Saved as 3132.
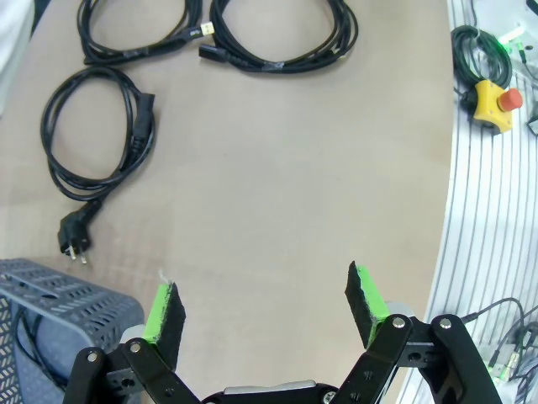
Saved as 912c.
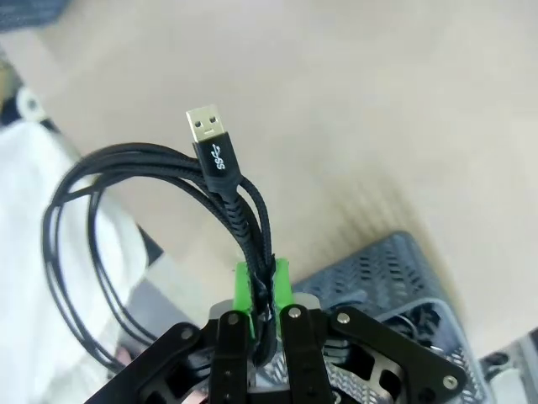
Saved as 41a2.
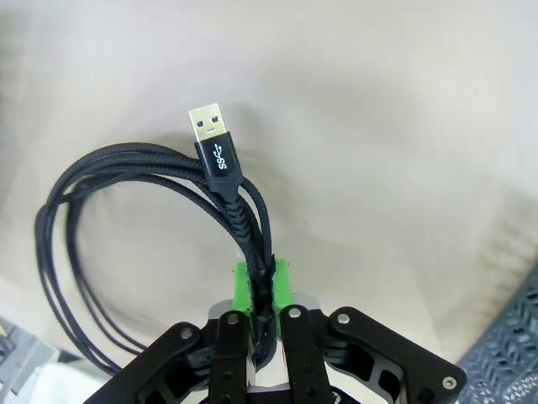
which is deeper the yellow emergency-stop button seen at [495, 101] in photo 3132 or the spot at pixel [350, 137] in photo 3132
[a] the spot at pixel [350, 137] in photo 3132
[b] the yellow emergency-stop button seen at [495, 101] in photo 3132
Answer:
[b]
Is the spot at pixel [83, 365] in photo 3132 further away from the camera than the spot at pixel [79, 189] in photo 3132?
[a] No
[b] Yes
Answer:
[a]
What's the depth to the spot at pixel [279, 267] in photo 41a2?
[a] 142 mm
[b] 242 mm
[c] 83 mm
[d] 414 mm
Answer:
[a]
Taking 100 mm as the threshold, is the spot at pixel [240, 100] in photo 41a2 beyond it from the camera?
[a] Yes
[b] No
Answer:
[a]
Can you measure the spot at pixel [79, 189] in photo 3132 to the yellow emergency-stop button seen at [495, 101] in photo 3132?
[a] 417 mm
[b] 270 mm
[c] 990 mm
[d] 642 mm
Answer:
[d]
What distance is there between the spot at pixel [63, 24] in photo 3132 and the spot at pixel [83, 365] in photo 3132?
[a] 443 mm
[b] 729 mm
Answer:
[a]
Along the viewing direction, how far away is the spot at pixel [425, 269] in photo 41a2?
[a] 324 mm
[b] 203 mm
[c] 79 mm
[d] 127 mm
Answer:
[b]
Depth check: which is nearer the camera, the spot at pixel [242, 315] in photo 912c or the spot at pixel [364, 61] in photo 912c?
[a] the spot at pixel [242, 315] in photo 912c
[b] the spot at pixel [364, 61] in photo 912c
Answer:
[a]
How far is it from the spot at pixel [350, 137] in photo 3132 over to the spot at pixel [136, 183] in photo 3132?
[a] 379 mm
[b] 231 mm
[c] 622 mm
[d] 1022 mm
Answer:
[b]
